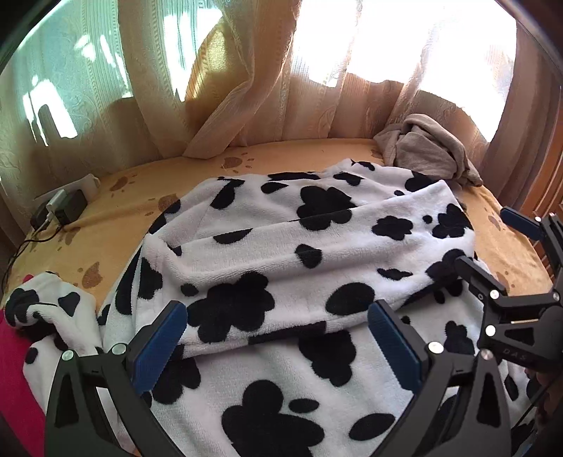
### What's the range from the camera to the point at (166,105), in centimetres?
approximately 26.6 cm

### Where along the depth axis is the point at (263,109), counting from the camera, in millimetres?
approximately 334 mm

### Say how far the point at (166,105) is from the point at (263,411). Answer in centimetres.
approximately 40.8 cm

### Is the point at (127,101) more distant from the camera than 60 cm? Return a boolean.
false

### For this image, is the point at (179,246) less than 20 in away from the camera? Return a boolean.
true

